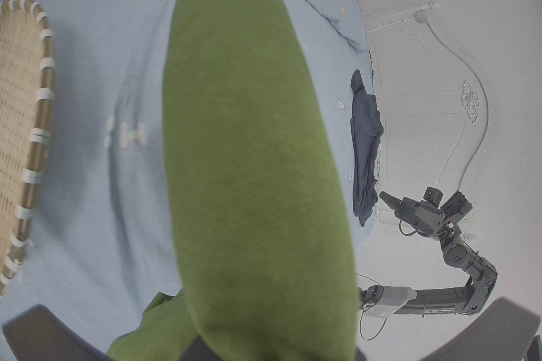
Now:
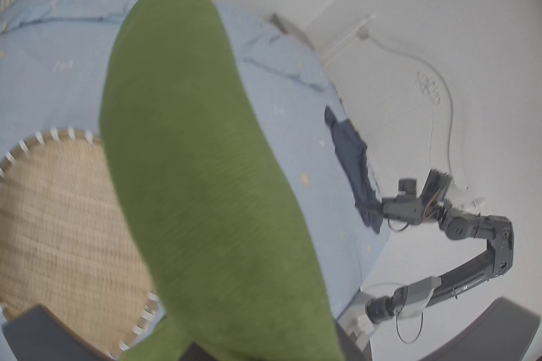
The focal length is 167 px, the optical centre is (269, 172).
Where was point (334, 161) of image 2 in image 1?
[346, 130]
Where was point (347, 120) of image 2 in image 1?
[373, 96]
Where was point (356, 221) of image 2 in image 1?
[346, 205]
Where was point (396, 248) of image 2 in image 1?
[371, 246]
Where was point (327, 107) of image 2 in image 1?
[357, 70]
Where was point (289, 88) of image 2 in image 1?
[322, 29]
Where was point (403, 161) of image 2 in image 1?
[414, 162]
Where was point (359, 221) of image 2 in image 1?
[349, 207]
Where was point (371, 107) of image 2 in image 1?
[401, 93]
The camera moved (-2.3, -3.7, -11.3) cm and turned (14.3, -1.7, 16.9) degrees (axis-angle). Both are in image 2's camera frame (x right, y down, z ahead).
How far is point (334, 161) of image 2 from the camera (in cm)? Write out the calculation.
Match in image 1: (346, 130)
Lens distortion: too large to triangulate
Estimated depth ≈ 67.5 cm
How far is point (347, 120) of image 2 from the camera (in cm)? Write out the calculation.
Match in image 1: (373, 96)
Lens distortion: too large to triangulate
Estimated depth ≈ 101.3 cm
